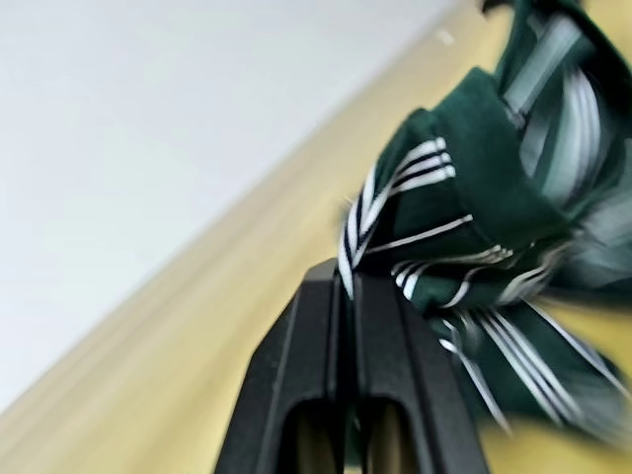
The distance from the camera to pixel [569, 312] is 6.1 inches.
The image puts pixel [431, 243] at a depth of 3.3 inches.
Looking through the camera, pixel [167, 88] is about 21.4 inches away.
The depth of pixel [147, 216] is 21.3 inches.
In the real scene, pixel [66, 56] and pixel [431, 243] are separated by 25.7 inches, point to point.
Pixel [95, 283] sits 19.9 inches from the camera.
